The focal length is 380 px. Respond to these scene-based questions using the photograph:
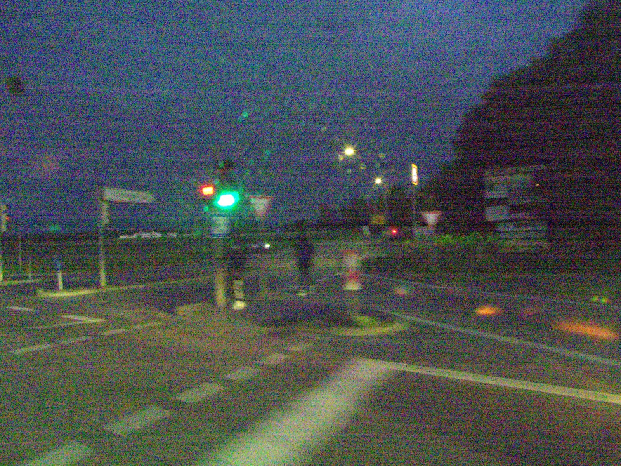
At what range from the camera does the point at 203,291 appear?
13578 millimetres

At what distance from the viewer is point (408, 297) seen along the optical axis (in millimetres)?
11027

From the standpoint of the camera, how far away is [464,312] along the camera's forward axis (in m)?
8.46

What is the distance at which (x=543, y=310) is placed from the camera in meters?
8.56

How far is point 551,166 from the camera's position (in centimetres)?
2178

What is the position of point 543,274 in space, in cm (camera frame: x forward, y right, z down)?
(1570, 954, 165)

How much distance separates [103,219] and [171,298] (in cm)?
548

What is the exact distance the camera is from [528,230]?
73.2 feet

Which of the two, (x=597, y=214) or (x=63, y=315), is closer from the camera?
(x=63, y=315)

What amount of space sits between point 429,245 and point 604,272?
11267 millimetres

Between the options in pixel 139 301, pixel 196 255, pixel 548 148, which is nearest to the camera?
pixel 139 301

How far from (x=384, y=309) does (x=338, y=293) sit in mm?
3180

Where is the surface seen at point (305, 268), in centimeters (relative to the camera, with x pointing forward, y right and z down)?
(1195, -17, 108)

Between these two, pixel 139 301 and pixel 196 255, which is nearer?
pixel 139 301

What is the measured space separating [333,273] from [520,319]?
12284 millimetres

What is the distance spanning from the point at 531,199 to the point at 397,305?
16990mm

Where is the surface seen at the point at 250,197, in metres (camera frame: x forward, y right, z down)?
(11.06, -1.74, -1.00)

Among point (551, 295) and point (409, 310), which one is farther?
point (551, 295)

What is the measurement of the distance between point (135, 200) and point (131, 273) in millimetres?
8866

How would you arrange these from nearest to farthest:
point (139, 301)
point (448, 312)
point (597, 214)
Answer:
point (448, 312) → point (139, 301) → point (597, 214)

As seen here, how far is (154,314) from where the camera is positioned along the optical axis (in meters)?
8.99

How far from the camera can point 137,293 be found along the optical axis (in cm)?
1296

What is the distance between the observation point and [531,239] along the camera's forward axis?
22270mm
